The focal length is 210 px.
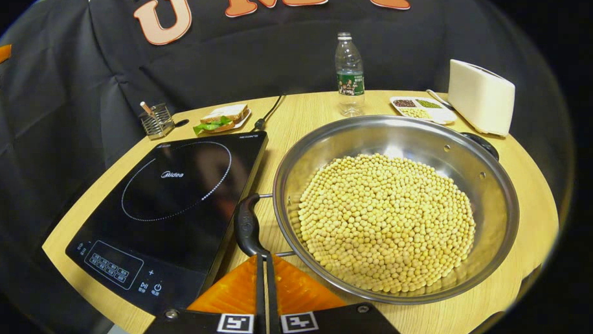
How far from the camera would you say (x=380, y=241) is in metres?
0.191

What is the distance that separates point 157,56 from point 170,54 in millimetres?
68

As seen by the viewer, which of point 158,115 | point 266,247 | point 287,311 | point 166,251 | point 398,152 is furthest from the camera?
point 158,115

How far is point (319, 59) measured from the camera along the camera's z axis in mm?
629

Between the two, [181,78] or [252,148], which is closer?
[252,148]

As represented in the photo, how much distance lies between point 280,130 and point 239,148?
162 mm

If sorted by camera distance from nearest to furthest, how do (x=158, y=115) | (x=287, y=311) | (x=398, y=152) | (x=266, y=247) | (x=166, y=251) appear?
(x=287, y=311), (x=166, y=251), (x=266, y=247), (x=398, y=152), (x=158, y=115)

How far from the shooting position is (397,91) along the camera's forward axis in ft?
1.933

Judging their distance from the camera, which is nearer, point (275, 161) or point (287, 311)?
point (287, 311)

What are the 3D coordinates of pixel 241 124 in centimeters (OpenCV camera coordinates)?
(-12.8, -11.7, 47.1)

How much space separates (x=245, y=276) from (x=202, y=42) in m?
0.807

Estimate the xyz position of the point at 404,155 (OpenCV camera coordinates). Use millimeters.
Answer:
(168, -19, 289)

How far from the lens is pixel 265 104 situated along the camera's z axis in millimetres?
609

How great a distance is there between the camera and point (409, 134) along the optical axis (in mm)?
281

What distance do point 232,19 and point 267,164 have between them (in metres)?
0.602

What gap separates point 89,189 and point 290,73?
2.521 feet

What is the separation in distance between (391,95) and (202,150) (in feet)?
1.868

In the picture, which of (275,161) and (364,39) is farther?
(364,39)

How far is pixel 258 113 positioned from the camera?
0.549m

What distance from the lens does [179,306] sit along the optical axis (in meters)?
0.118

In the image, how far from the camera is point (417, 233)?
19.0 cm

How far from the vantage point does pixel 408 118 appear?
27.8 centimetres

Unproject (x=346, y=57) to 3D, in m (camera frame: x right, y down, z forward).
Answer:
(0.116, -0.256, 0.370)
